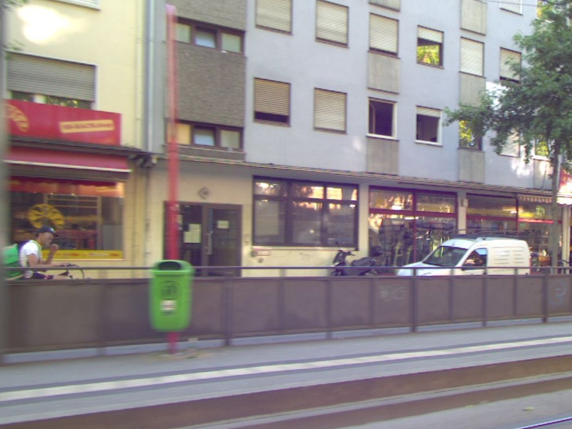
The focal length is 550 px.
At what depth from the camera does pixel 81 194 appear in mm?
15072

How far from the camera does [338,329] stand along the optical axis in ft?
25.9

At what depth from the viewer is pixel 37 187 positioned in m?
14.7

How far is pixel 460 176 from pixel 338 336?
14.3 meters

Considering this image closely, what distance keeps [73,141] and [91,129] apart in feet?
1.97

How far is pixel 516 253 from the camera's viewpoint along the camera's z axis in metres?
14.4

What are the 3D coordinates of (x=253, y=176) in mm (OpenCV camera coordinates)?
(-954, -1112, 17002)

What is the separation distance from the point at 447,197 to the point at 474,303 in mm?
15682

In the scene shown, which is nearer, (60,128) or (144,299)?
(144,299)

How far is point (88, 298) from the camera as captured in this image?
20.8ft

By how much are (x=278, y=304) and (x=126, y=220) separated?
30.4 ft

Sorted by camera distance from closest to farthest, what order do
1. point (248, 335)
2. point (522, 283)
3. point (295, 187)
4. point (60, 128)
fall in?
point (248, 335)
point (522, 283)
point (60, 128)
point (295, 187)

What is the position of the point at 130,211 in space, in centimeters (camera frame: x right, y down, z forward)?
(-411, -7, 1545)

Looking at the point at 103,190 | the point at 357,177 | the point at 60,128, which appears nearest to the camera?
the point at 60,128

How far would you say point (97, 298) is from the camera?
250 inches

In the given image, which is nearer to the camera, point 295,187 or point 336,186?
point 336,186

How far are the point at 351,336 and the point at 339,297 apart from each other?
609 mm

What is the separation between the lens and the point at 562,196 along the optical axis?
20.0m

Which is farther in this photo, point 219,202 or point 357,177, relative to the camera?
point 357,177

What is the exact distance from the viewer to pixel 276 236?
1724cm

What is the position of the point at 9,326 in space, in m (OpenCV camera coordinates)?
(-2.81, 1.11, 6.00)

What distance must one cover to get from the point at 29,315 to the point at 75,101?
34.3 feet

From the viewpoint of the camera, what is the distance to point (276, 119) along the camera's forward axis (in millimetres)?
17312
